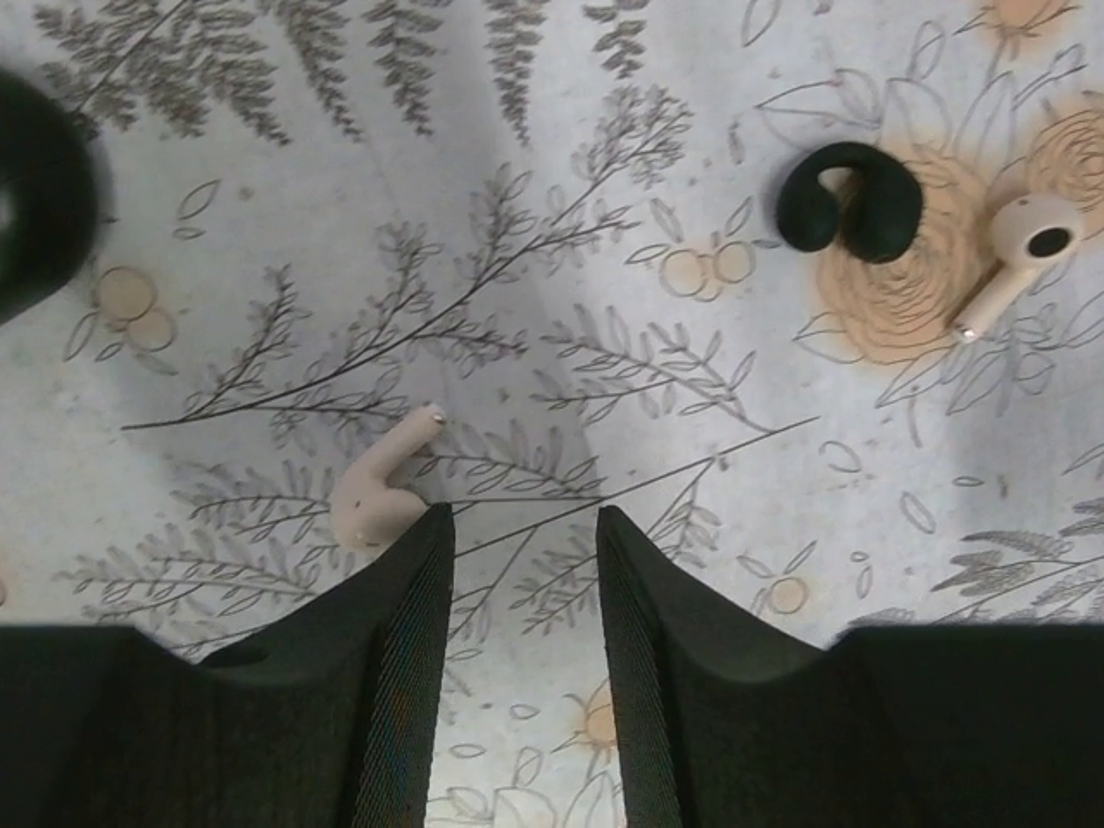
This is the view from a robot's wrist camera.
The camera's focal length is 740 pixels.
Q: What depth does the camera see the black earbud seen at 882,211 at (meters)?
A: The camera is 0.138 m from the black earbud seen at 882,211.
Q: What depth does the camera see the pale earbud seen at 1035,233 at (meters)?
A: The camera is 0.140 m from the pale earbud seen at 1035,233.
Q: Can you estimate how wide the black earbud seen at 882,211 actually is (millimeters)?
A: Looks like 26 mm.
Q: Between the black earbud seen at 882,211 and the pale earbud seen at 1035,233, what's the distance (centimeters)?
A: The distance is about 3.1 cm.
